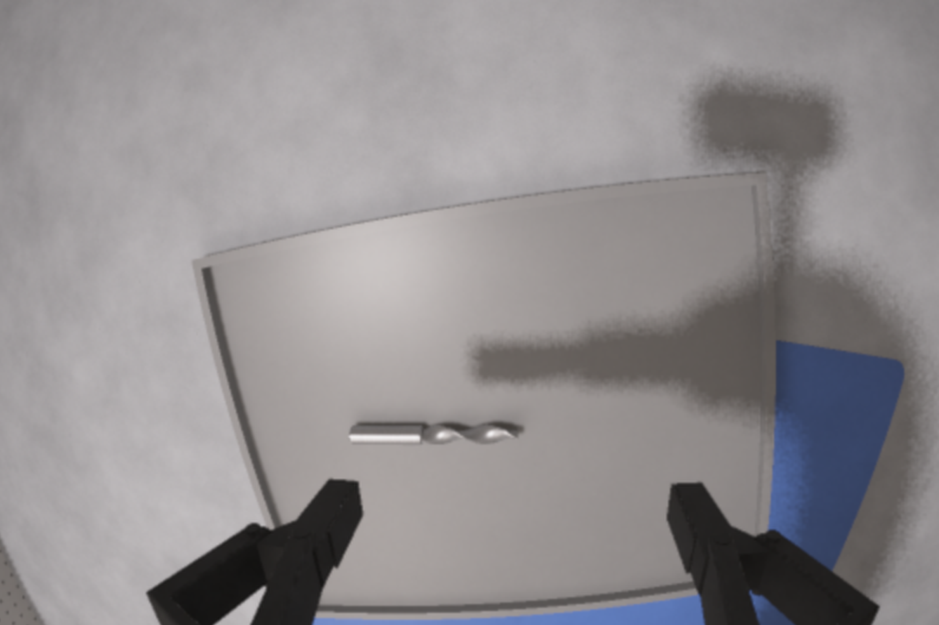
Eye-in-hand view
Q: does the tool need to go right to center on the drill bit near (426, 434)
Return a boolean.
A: False
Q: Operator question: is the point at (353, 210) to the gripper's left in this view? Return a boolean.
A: True
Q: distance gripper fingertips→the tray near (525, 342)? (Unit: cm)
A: Approx. 11.6cm
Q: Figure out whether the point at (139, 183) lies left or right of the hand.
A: Left
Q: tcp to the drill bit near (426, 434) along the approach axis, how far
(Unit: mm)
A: Approx. 106mm
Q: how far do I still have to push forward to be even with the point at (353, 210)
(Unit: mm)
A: Approx. 121mm
